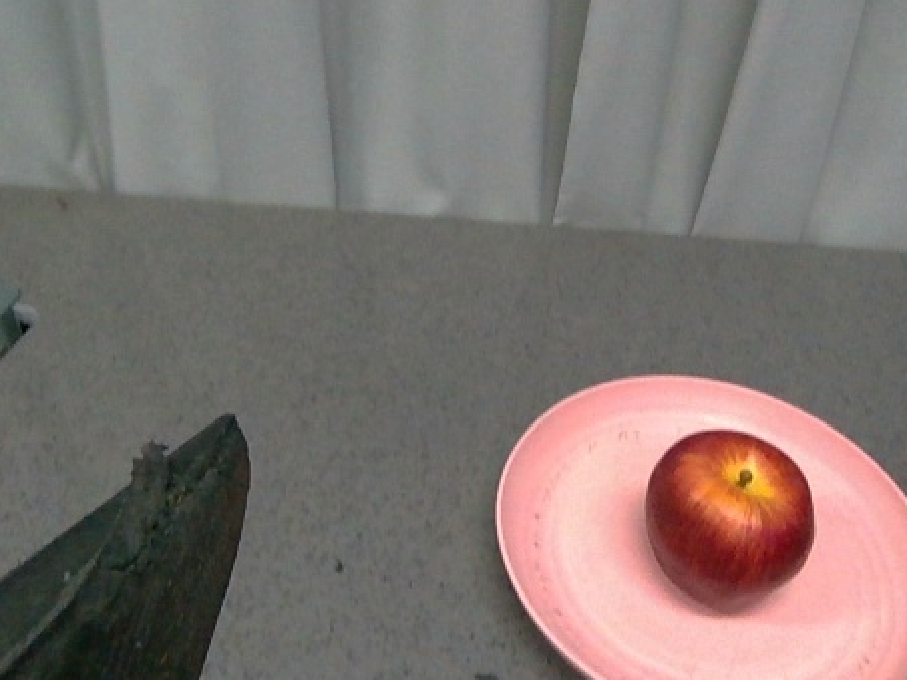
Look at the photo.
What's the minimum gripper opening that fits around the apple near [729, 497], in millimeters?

80 mm

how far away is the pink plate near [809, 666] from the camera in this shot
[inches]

14.7 in

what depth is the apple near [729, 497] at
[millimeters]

369 mm

